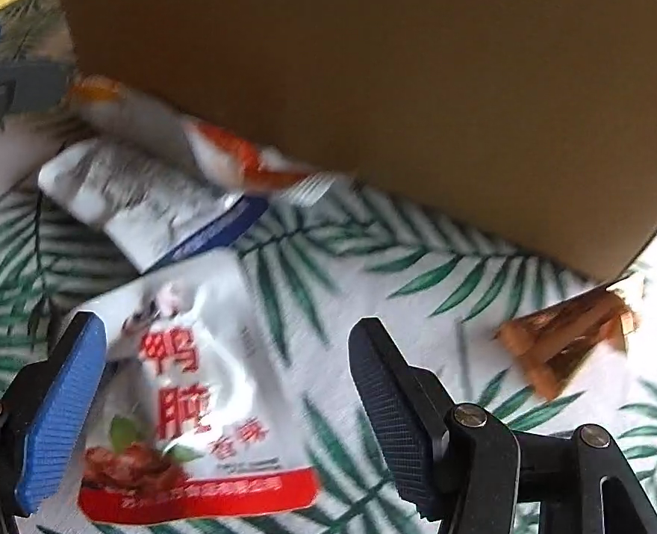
- Can you see whether pixel (123,40) or pixel (526,385) is farther from the camera? Reply in plain English.
- For pixel (123,40) versus pixel (526,385), the deeper object is pixel (123,40).
- Find the distance between pixel (578,200) and the camera. Reply in plain English.
- The z-distance from the camera to pixel (578,200) is 0.158 m.
- Which has the larger distance to the camera, pixel (446,13) or pixel (496,328)? Reply in plain English.
- Comparing pixel (496,328) and pixel (446,13), the more distant object is pixel (496,328).
